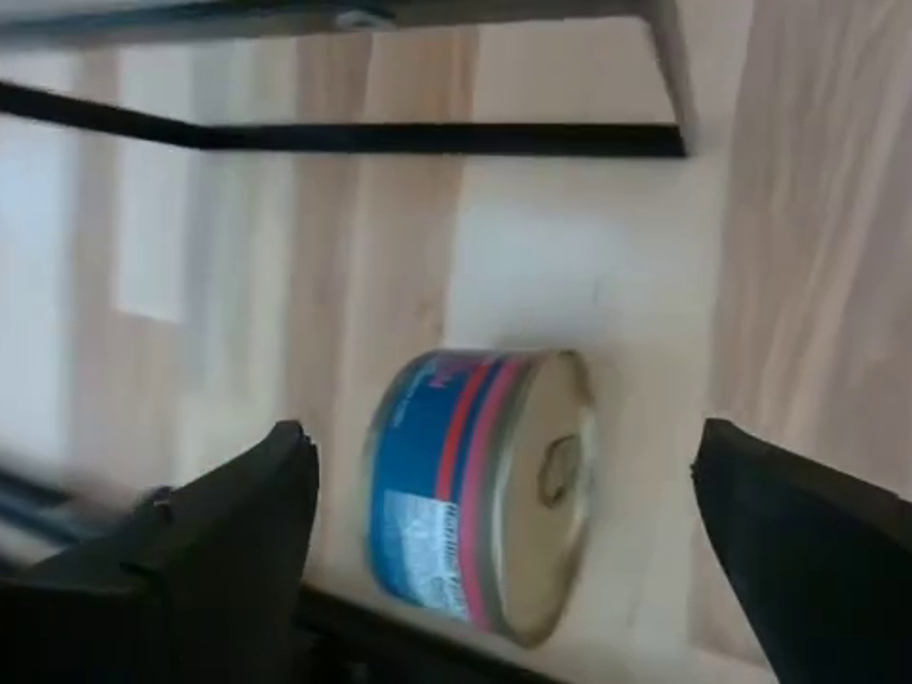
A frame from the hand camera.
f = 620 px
For the fingertips to be even with the gold-lidded tin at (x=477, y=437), the arm must advance 55 millimetres.
